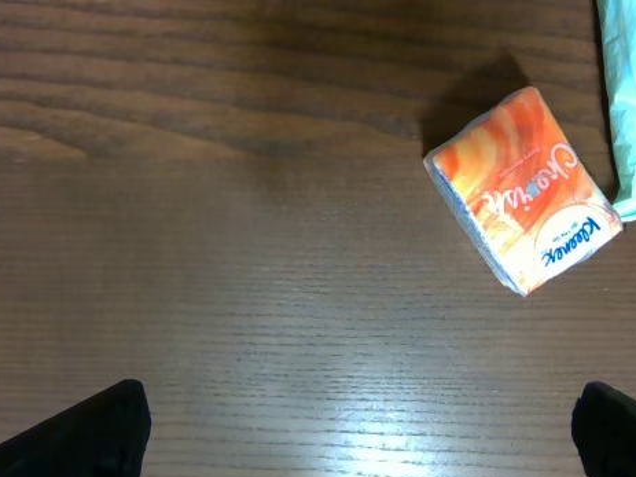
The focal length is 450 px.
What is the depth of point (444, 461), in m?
0.229
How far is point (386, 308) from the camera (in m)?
0.218
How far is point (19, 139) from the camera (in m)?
0.203
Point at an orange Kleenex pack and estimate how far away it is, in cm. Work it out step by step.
Pixel: (539, 219)
Edge pixels: (475, 119), (568, 265)
Span in the image = √((568 − 475)² + (265 − 119)²) = 173 px
Real span ≈ 7.2 cm
Distance from the camera = focal length × real span / span in the image = 450 × 7.2 / 173 = 18.7 cm
